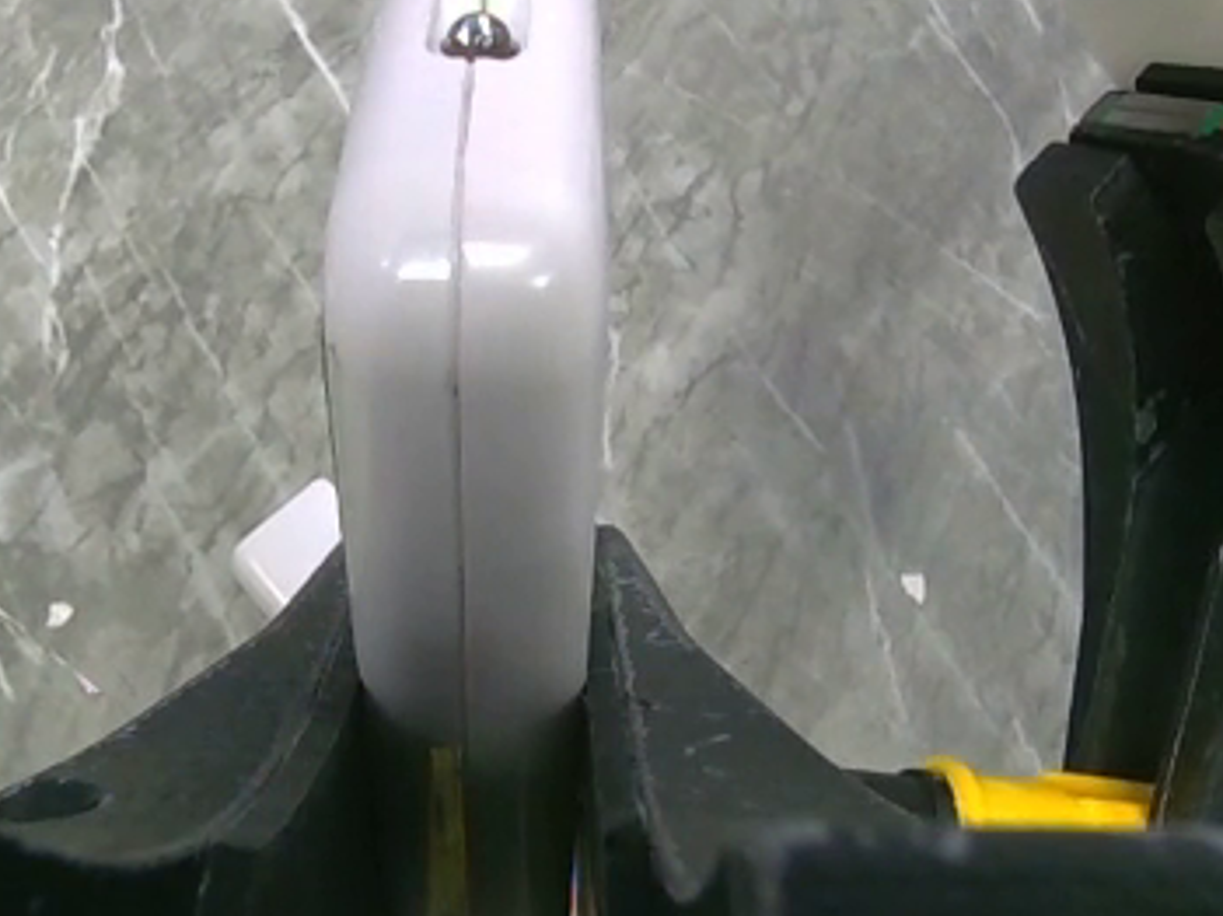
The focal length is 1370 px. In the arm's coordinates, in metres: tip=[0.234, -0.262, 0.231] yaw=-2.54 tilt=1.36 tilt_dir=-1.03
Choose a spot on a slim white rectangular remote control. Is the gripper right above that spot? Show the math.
Slim white rectangular remote control: at (466, 319)
Going straight down, the gripper lands at: (287, 847)
Gap right in the picture ~ -0.020 m (as if seen from straight overhead; perspective puts the point's pixel right of the landing spot)
Gap up in the picture ~ -0.014 m (as if seen from straight overhead; perspective puts the point's pixel above the landing spot)
Picture right, in the arm's axes = (cos(yaw), sin(yaw)) = (cos(-2.54), sin(-2.54)) = (-0.824, -0.566)
Picture up, in the arm's axes = (-sin(yaw), cos(yaw)) = (0.566, -0.824)
Move = gap right * picture right + gap up * picture up = -0.020 * (-0.824, -0.566) + (-0.014) * (0.566, -0.824) = (0.009, 0.023) m
New position = tip + move = (0.234, -0.262) + (0.009, 0.023) = (0.243, -0.239) m
Distance to move = sqrt(0.009**2 + 0.023**2) = 0.025 m
Lined up (within 0.02 m)? 0.025 >= 0.02, so no
